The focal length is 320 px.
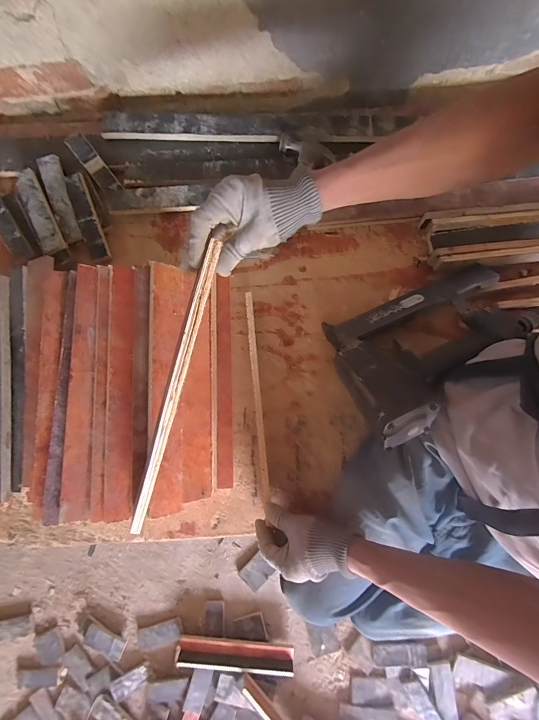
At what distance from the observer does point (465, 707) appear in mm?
1051

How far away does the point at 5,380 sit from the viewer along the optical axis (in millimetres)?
517

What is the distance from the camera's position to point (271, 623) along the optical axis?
1.103m

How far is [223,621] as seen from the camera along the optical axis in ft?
3.615

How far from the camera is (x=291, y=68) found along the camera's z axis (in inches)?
23.37

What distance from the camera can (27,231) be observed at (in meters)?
0.563

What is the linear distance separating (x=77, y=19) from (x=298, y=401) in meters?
0.696

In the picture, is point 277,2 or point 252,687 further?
point 252,687

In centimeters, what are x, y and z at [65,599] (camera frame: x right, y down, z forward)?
(-72.4, 84.8, 111.9)

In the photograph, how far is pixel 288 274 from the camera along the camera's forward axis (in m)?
0.595

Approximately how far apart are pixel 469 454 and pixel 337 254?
0.399 meters

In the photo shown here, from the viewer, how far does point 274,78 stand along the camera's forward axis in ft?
2.010

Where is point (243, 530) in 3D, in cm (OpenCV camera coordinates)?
(-4.4, 29.0, 53.9)

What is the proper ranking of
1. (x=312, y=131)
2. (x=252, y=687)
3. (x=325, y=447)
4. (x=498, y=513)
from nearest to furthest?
(x=498, y=513) → (x=325, y=447) → (x=312, y=131) → (x=252, y=687)

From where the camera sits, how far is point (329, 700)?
3.524ft

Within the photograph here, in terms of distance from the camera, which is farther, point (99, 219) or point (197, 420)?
point (99, 219)

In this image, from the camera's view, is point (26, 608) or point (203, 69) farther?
point (26, 608)

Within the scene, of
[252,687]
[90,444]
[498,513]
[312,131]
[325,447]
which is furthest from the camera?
[252,687]

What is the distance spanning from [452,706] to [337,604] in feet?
3.512

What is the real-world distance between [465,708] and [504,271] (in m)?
1.413

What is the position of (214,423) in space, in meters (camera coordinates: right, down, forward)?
(-0.092, 0.106, 0.527)

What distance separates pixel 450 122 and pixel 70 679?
1754mm

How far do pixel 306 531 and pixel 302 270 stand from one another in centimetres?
43.6
